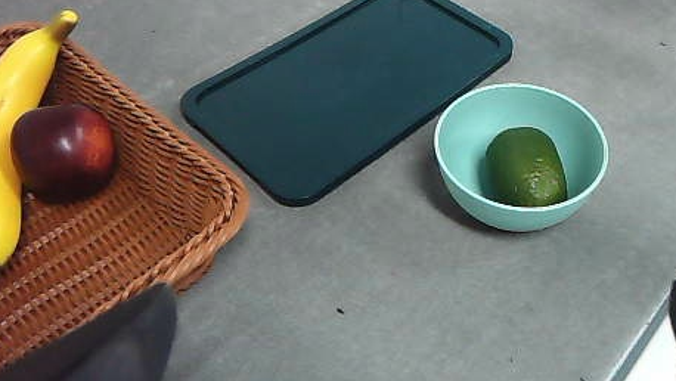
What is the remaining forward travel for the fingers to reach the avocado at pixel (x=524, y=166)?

31.9 centimetres

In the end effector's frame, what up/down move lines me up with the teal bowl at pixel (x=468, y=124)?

9.7 centimetres down

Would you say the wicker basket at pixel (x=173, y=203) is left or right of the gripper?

Left

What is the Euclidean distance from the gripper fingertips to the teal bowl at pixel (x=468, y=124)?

38.4 centimetres

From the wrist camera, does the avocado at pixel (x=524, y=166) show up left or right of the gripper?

Right

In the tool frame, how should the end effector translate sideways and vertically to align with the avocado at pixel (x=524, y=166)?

6.7 centimetres right and 11.0 centimetres down

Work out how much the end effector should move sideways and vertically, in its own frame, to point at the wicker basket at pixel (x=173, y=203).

17.6 centimetres left and 13.5 centimetres down

